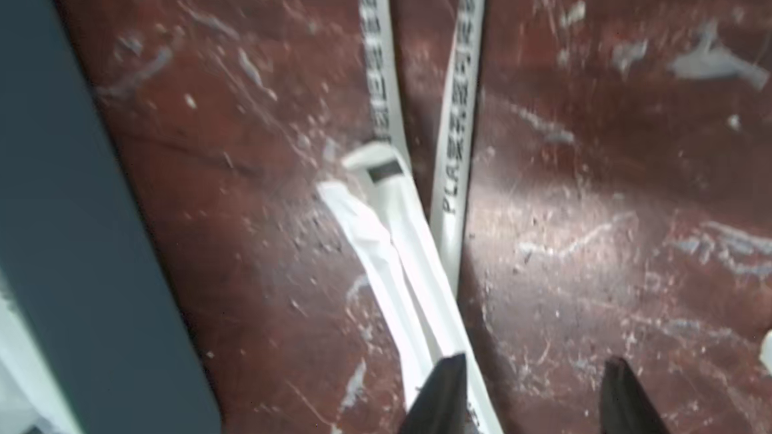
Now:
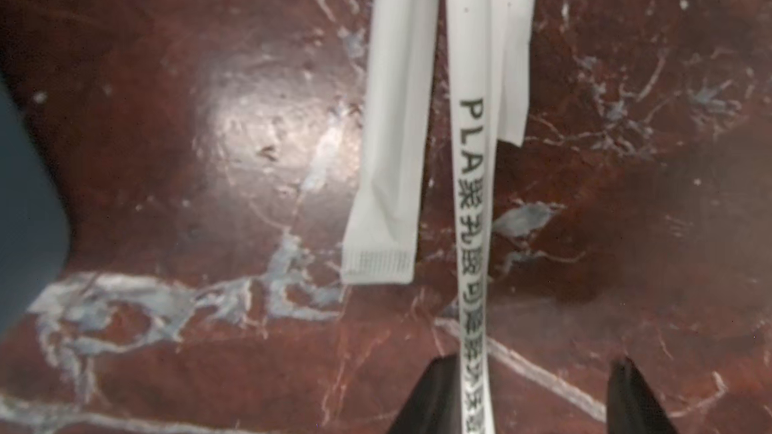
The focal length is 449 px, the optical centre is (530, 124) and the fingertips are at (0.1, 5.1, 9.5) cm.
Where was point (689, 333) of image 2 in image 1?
out of view
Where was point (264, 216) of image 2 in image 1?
[321, 418]
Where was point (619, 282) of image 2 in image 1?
out of view
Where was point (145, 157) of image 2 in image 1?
[260, 385]
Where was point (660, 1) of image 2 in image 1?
[542, 312]
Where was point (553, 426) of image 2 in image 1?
out of view
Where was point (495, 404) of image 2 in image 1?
out of view
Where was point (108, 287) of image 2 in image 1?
out of view
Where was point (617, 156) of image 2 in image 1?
[529, 395]
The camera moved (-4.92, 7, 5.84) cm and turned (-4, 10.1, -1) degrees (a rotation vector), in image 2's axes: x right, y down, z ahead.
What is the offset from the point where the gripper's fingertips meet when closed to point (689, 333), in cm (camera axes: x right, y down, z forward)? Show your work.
Match in image 1: out of view, so can't triangulate
Depth ≈ 11.9 cm
Right of the camera ≈ 4.2 cm
Down from the camera ≈ 5.2 cm
From the fingertips = (right, down, depth) − fingertips = (4.2, 5.2, 11.9) − (0.1, 5.1, 9.5) = (4.1, 0.1, 2.4) cm
Would closing now pinch that exact spot? no
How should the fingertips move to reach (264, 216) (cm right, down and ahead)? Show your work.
Match in image 1: (321, 418)
Lens distortion: small, but non-square pixels can throw off triangulation
Depth ≈ 9.8 cm
Right of the camera = (x − centre x) × depth / focal length = (264 − 530) × 9.8 / 449 = -5.8 cm
Down from the camera = (y − centre y) × depth / focal length = (216 − 124) × 9.8 / 449 = 2.0 cm
From the fingertips = (right, down, depth) − fingertips = (-5.8, 2.0, 9.8) − (0.1, 5.1, 9.5) = (-5.9, -3.1, 0.3) cm
Would closing now pinch that exact spot? no
